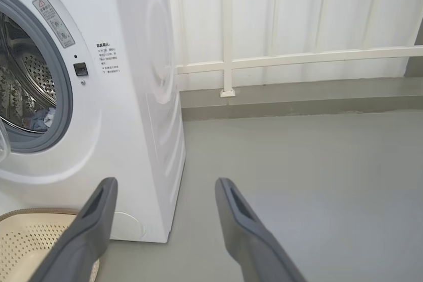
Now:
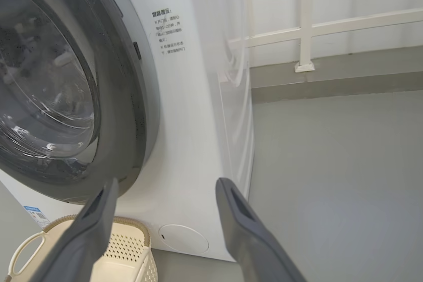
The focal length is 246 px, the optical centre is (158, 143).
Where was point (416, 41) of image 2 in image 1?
[311, 77]
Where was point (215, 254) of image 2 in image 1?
[147, 237]
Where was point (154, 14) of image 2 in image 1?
[97, 45]
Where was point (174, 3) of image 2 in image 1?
[111, 39]
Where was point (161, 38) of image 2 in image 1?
[102, 62]
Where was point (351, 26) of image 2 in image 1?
[262, 63]
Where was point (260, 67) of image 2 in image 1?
[193, 91]
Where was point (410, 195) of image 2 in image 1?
[294, 189]
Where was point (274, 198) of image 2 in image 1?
[198, 195]
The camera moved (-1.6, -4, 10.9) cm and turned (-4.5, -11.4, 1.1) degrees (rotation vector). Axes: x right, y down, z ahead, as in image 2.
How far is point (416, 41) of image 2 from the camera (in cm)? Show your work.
Match in image 1: (311, 77)
Lens distortion: too large to triangulate
Depth ≈ 84.1 cm
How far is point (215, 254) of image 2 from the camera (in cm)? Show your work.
Match in image 1: (147, 237)
Lens distortion: small
Corrected for the turn = (147, 237) rotated by (4.5, 11.4, -1.1) degrees = (198, 216)
Shift in y = 216 − 254 = -38 px
Pixels from centre = 216 − 143 = 73 px
Depth = (focal length × move down − pixels from centre × move ahead) / shift = (246 × (-4) − 73 × 10.9) / (-38) = (-984 − 795.7) / (-38) = -1779.7 / (-38) = 46.8 cm
